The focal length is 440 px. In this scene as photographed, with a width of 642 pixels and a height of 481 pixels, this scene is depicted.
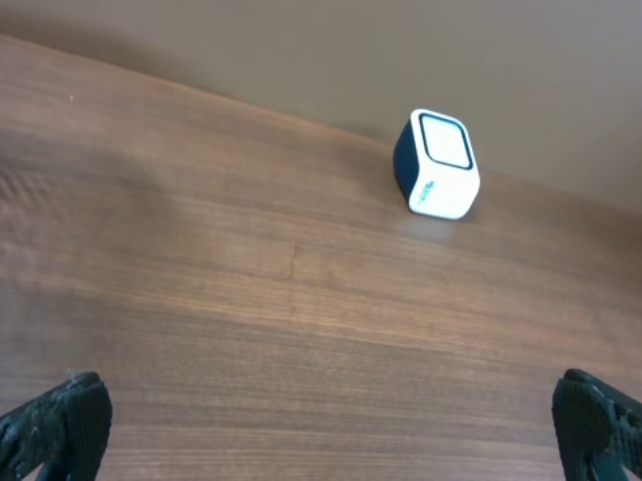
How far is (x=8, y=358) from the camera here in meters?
0.27

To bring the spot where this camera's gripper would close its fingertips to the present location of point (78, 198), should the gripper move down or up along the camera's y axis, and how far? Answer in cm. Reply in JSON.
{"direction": "up", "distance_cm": 7.0}

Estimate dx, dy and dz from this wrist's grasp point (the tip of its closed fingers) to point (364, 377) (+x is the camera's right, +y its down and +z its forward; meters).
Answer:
(0.032, 0.073, 0.242)

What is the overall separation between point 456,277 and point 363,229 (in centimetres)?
11.6

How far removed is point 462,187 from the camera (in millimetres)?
528

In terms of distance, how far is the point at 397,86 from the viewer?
0.62 m

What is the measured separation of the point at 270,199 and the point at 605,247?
529 millimetres

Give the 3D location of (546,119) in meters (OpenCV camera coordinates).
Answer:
(0.353, -0.190, 0.665)

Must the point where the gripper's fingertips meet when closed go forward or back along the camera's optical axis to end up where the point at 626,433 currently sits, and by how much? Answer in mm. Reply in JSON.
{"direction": "back", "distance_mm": 25}

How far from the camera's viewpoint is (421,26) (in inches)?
22.25

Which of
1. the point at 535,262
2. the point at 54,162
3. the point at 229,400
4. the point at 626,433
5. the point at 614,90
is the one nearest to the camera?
the point at 626,433

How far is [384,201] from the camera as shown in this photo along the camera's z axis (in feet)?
1.77

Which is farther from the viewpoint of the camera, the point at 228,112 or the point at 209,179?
the point at 228,112

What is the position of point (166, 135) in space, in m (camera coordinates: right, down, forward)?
(-0.174, -0.119, 0.495)

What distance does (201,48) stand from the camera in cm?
57.4

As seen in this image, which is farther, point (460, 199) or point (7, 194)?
point (460, 199)

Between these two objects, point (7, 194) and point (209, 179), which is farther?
point (209, 179)

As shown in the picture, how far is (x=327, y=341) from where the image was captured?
353 mm

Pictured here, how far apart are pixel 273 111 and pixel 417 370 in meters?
0.42

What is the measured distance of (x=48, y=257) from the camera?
12.94 inches

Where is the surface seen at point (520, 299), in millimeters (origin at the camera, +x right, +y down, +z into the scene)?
(225, 67, 480)

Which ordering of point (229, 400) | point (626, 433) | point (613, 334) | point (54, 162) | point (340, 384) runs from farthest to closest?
point (613, 334) → point (54, 162) → point (340, 384) → point (229, 400) → point (626, 433)

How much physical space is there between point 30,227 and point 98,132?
0.509ft

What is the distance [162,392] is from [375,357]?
16.4cm

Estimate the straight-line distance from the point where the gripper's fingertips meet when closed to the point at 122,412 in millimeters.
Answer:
220

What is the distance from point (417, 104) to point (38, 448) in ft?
2.12

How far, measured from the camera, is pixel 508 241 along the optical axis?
1.875ft
